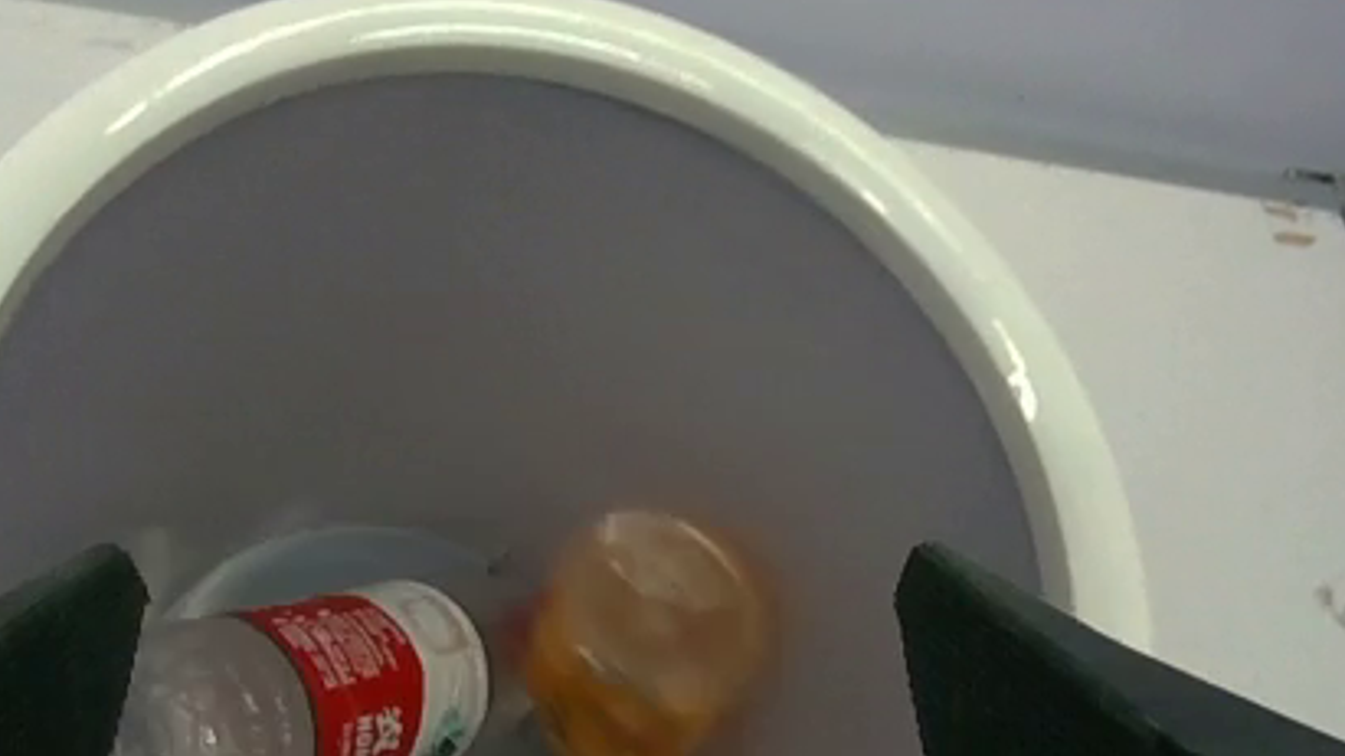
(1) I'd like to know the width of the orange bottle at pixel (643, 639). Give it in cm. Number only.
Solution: 8
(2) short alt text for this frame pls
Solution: Bottles in a round white-rimmed bin
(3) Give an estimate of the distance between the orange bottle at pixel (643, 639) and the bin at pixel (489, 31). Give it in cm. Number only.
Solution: 18
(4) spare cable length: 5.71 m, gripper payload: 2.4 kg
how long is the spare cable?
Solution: 5.71 m
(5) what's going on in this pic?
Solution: A view down into a round container with a white rim and grey inside, holding a clear bottle with a red and white label and an orange-brown item, with two dark gripper fingers at the bottom edges.
